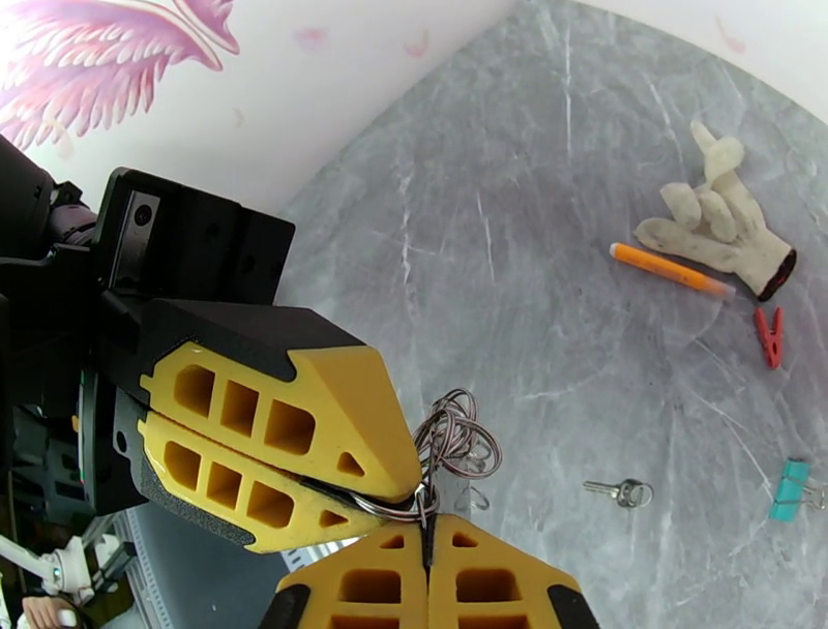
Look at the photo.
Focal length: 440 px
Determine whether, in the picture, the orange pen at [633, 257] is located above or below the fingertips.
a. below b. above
b. above
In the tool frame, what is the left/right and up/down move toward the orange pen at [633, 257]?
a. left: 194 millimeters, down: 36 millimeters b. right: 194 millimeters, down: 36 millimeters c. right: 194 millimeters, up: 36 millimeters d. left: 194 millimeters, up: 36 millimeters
b. right: 194 millimeters, down: 36 millimeters
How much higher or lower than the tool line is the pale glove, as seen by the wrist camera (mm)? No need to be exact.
up: 6 millimeters
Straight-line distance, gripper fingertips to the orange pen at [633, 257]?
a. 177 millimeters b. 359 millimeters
b. 359 millimeters
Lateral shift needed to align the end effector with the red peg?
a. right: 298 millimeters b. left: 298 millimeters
a. right: 298 millimeters
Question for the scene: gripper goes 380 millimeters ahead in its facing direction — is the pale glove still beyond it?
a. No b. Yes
a. No
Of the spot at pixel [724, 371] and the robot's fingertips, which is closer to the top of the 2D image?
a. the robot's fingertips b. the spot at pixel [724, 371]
b. the spot at pixel [724, 371]
